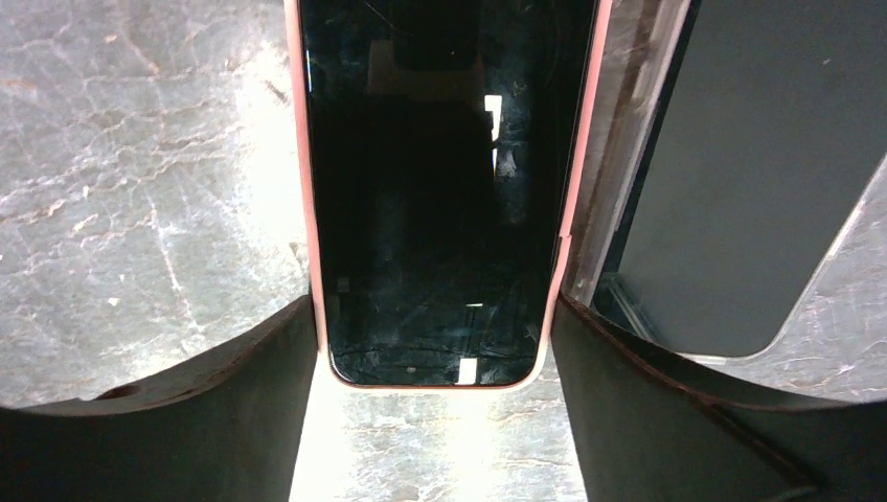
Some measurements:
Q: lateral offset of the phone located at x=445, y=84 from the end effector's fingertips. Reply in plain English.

Taken left-right from the claw, the phone located at x=445, y=84 is located 0.3cm to the right.

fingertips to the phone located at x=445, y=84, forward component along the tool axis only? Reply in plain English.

In the pointing direction, the distance still to close between the jaws and the phone located at x=445, y=84 is 2.3cm.

